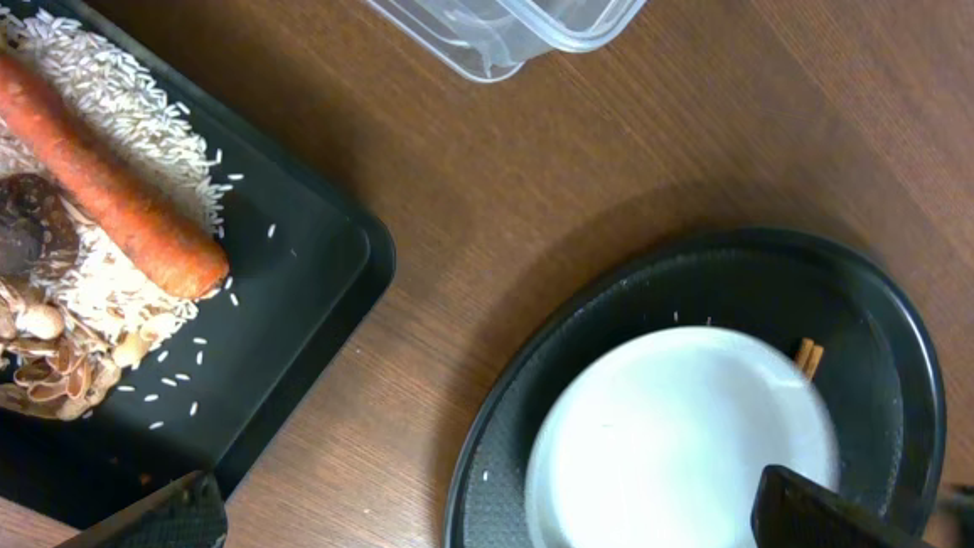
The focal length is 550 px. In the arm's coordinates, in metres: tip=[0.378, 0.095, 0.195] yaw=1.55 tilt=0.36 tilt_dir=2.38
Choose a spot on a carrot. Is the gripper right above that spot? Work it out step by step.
Carrot: at (176, 253)
Spot straight below the gripper: (396, 296)
Error right in the picture ≈ -0.094 m
Error up in the picture ≈ 0.028 m
Picture right, in the arm's axes = (cos(yaw), sin(yaw)) = (cos(1.55), sin(1.55)) = (0.021, 1.000)
Picture up, in the arm's axes = (-sin(yaw), cos(yaw)) = (-1.000, 0.021)
Move = error right × picture right + error up × picture up = -0.094 × (0.021, 1.000) + 0.028 × (-1.000, 0.021) = (-0.030, -0.093) m
Goal = tip + move = (0.378, 0.095) + (-0.030, -0.093) = (0.348, 0.002) m
Distance to move = √((-0.030)² + (-0.093)²) = 0.098 m
Lined up (within 0.02 m)? 0.098 ≥ 0.02, so no
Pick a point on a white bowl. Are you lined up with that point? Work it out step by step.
White bowl: at (696, 407)
Spot straight below the gripper: (396, 296)
Error right in the picture ≈ 0.187 m
Error up in the picture ≈ -0.078 m
Picture right, in the arm's axes = (cos(yaw), sin(yaw)) = (cos(1.55), sin(1.55)) = (0.021, 1.000)
Picture up, in the arm's axes = (-sin(yaw), cos(yaw)) = (-1.000, 0.021)
Move = error right × picture right + error up × picture up = 0.187 × (0.021, 1.000) + (-0.078) × (-1.000, 0.021) = (0.082, 0.185) m
Goal = tip + move = (0.378, 0.095) + (0.082, 0.185) = (0.460, 0.280) m
Distance to move = √(0.082² + 0.185²) = 0.202 m
Lined up (within 0.02 m)? 0.202 ≥ 0.02, so no
